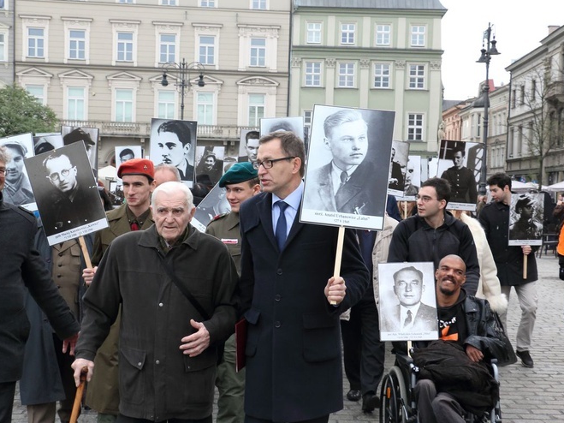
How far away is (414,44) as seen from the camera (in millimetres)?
56619

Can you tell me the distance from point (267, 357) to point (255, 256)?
54cm

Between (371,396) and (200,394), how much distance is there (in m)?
3.32

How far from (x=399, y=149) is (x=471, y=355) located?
22.6ft

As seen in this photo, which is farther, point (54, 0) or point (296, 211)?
point (54, 0)

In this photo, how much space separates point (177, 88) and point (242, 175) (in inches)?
1903

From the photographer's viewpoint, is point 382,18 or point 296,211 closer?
point 296,211

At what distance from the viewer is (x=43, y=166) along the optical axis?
5.43m

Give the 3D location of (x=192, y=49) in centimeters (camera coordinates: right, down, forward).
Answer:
(-627, -1143, 5338)

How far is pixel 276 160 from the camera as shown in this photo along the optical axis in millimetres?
4028

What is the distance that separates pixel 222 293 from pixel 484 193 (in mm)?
26983

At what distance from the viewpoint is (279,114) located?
180 feet

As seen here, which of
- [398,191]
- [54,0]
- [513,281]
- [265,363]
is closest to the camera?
[265,363]

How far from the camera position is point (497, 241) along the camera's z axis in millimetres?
9477

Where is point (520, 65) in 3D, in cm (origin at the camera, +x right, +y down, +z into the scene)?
(2197, -1343, 6946)

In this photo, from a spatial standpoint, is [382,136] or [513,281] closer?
[382,136]

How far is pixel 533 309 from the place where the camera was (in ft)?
29.9

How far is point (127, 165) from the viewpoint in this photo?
220 inches

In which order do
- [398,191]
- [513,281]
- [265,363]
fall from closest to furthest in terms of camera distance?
1. [265,363]
2. [513,281]
3. [398,191]

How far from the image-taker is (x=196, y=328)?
157 inches

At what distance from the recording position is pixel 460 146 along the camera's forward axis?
10.9 metres

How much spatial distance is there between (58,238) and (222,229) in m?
1.49

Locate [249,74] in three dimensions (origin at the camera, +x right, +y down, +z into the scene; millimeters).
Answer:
(-2304, -9734, 53658)
